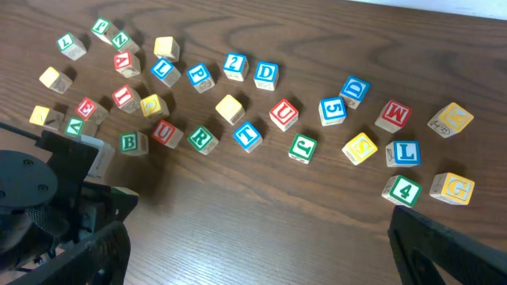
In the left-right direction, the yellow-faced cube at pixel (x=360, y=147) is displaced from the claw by 14.1 centimetres right.
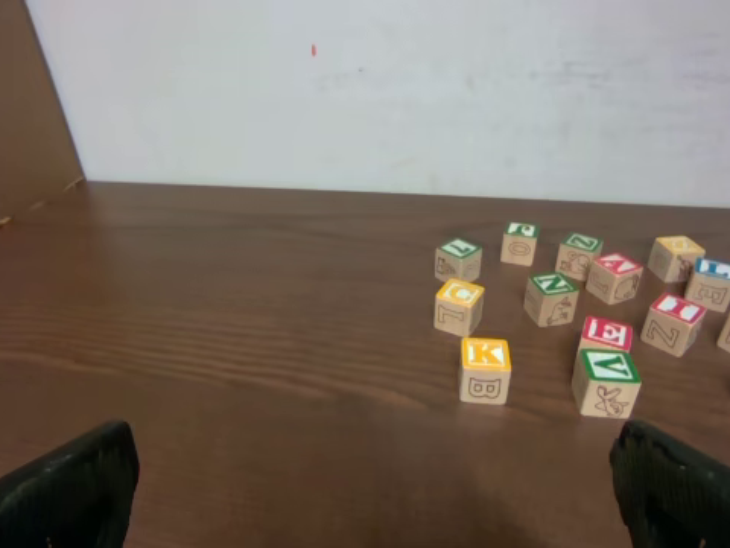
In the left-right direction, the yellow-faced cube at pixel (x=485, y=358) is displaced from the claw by 7.3 centimetres right.
